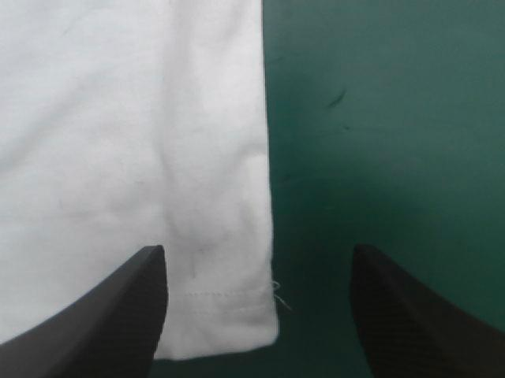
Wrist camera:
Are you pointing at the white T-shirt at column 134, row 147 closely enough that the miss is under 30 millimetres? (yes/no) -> No.
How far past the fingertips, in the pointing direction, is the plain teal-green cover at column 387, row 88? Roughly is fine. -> The plain teal-green cover: 29 millimetres.
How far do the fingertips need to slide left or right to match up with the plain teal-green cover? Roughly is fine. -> From here, 44 millimetres right.
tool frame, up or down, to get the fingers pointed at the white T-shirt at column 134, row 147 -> It's up.
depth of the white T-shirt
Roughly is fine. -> Approximately 133 millimetres.
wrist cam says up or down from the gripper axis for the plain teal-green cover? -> Up, as the camera sees it.
